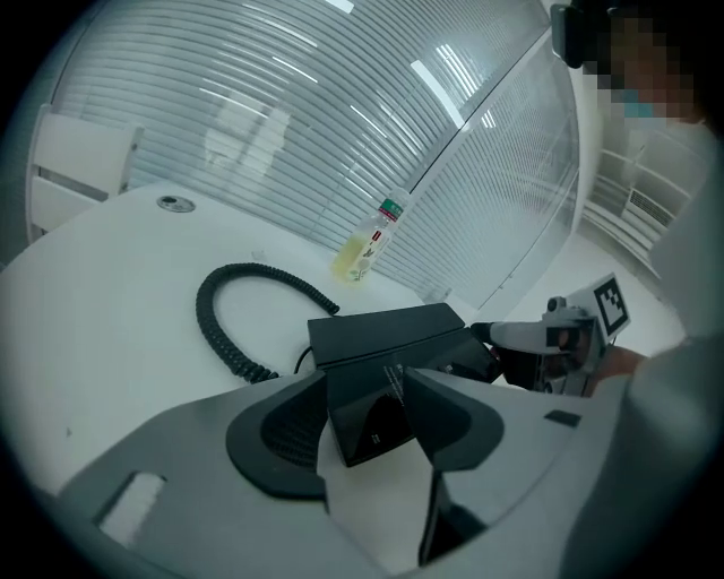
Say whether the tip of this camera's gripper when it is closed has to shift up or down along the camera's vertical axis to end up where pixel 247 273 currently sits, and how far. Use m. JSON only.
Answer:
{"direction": "up", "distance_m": 0.071}

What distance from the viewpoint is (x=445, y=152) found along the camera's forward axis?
1.165ft

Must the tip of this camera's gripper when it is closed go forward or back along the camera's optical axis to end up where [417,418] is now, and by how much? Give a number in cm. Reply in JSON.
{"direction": "back", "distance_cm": 3.7}

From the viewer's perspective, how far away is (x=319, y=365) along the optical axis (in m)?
0.128

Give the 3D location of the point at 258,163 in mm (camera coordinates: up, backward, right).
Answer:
(256, -269, -213)

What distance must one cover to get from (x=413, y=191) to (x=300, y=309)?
40.8 cm

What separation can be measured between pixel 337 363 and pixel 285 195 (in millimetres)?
368

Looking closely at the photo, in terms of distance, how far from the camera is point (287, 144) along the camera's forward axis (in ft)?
0.884

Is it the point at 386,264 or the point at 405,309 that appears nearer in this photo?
the point at 405,309

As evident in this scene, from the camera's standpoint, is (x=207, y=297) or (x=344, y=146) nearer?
(x=207, y=297)

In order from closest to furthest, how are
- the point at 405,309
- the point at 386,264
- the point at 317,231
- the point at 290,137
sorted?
1. the point at 405,309
2. the point at 290,137
3. the point at 317,231
4. the point at 386,264

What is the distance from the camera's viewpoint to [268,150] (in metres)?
0.262

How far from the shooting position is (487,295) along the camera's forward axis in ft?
3.489

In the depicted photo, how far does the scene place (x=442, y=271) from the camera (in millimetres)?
707

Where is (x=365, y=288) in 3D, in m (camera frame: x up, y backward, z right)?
(0.000, -0.381, 0.006)

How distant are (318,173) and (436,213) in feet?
1.248

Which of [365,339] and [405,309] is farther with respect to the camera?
[405,309]

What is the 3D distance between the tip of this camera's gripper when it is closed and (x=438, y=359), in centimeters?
7.7

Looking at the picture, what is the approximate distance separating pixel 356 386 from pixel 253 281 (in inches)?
6.32

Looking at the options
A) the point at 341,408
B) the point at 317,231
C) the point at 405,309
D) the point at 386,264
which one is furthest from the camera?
the point at 386,264

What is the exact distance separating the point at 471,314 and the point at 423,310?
3.124ft

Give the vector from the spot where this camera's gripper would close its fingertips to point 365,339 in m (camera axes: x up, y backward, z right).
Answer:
(0.006, -0.043, -0.006)

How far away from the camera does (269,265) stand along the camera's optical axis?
0.226 metres

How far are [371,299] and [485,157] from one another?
0.623 metres

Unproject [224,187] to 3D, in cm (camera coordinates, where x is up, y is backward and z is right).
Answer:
(21.0, -26.3, -28.6)

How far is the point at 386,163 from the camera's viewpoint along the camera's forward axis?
1.206 ft

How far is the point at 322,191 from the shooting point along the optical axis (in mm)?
361
